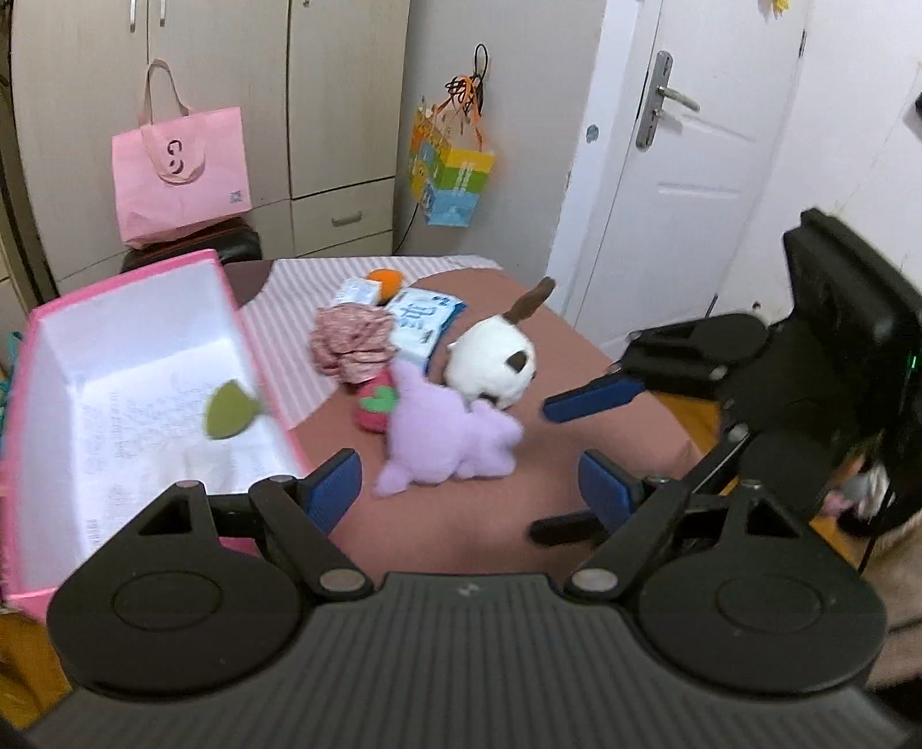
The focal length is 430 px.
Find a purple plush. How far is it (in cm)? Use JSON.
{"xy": [437, 441], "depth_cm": 29.3}
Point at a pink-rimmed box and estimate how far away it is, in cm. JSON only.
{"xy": [120, 367], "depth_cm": 33.5}
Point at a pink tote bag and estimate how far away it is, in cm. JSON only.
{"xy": [177, 173], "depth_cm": 70.2}
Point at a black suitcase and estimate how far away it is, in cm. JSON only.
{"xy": [235, 240], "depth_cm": 83.2}
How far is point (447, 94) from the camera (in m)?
0.926
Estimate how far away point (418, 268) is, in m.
0.561
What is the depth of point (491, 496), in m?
0.326
